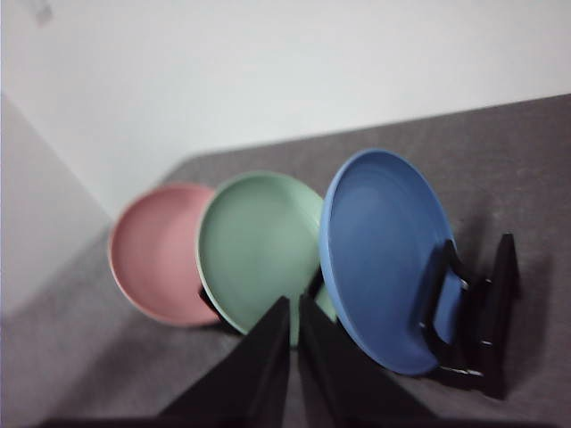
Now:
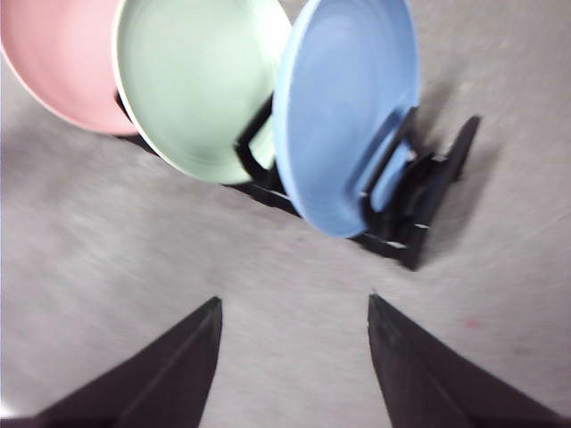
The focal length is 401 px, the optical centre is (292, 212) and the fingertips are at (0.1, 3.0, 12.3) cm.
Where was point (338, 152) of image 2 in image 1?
[392, 292]
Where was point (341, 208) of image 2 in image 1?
[409, 346]
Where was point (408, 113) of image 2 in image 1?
[445, 245]
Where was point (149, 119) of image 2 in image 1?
[229, 303]
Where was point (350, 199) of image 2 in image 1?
[416, 336]
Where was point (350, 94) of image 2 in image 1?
[388, 240]
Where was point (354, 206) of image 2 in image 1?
[422, 342]
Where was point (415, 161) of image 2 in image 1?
[470, 288]
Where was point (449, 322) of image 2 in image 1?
out of view
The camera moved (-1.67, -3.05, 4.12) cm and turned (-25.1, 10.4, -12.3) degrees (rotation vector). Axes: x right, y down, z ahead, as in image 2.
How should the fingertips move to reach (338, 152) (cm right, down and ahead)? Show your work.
In image 1: (392, 292)
Lens distortion: small
Corrected for the turn = (392, 292) rotated by (25.1, -10.4, 12.3) degrees = (317, 126)
Shift in y = 126 - 152 = -26 px
Pixels from centre = 126 - 212 = -86 px
Depth = (focal length * move down - pixels from centre * move ahead) / shift = (401 * (-3.05) - (-86) * 4.12) / (-26) = (-1223.05 - (-354.32)) / (-26) = -868.73 / (-26) = 33.4 cm
Right of the camera = (x - centre x) * depth / focal length = (338 - 292) * 33.4 / 401 = 3.8 cm
Down from the camera = (y - centre y) * depth / focal length = (152 - 212) * 33.4 / 401 = -5.0 cm
From the fingertips = (right, down, depth) - fingertips = (3.8, -5.0, 33.4) - (0.1, 3.0, 12.3) = (3.7, -8.0, 21.1) cm
Would the fingertips close on that exact spot? no
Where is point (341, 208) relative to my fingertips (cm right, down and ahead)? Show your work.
In image 1: (409, 346)
Lens distortion: small
Corrected for the turn = (409, 346) rotated by (25.1, -10.4, 12.3) degrees = (318, 177)
Shift in y = 177 - 208 = -31 px
Pixels from centre = 177 - 212 = -35 px
Depth = (focal length * move down - pixels from centre * move ahead) / shift = (401 * (-3.05) - (-35) * 4.12) / (-31) = (-1223.05 - (-144.2)) / (-31) = -1078.85 / (-31) = 34.8 cm
Right of the camera = (x - centre x) * depth / focal length = (341 - 292) * 34.8 / 401 = 4.3 cm
Down from the camera = (y - centre y) * depth / focal length = (208 - 212) * 34.8 / 401 = -0.3 cm
From the fingertips = (right, down, depth) - fingertips = (4.3, -0.3, 34.8) - (0.1, 3.0, 12.3) = (4.2, -3.3, 22.5) cm
Would the fingertips close on that exact spot? no
